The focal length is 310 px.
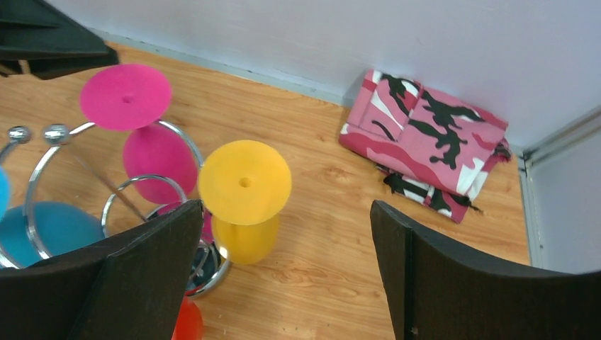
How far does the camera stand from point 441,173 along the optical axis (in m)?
0.49

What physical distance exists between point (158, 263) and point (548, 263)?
2.322 ft

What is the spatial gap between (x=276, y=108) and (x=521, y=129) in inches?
19.35

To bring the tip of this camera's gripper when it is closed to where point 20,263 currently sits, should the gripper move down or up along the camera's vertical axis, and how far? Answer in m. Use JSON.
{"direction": "down", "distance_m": 0.057}

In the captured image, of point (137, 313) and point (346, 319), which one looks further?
point (346, 319)

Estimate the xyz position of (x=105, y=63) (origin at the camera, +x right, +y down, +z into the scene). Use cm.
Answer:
(-18.6, -10.1, 29.2)

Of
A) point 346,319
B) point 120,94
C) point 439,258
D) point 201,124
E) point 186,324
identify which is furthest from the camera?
point 201,124

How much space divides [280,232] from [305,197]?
0.07 meters

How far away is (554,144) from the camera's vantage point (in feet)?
1.94

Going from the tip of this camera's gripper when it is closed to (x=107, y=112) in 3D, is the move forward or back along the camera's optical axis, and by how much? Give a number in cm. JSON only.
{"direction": "forward", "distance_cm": 11.1}

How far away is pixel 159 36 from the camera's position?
0.61 metres

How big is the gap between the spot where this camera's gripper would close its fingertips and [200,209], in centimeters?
4.1

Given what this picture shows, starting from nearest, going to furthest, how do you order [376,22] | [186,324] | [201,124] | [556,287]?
[556,287]
[186,324]
[376,22]
[201,124]

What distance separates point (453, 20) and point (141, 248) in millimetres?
514

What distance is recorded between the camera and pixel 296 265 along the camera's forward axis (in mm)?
460

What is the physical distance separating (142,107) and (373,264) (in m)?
0.39

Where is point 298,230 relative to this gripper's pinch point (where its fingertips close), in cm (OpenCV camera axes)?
(0.8, 8.0, 33.5)

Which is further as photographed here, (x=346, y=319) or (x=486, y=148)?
(x=486, y=148)

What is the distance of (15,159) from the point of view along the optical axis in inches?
18.48

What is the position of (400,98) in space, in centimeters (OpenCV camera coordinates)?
(18.0, -12.2, 53.2)

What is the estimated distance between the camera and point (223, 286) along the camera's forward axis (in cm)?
43.3

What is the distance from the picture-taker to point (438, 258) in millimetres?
79

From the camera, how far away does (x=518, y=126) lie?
60.0 cm

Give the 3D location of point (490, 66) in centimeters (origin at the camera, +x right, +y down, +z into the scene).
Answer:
(31.8, -16.8, 49.9)

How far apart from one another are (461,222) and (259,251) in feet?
1.19

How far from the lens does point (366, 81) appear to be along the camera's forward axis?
53.6 cm

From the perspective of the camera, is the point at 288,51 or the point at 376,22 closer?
the point at 376,22
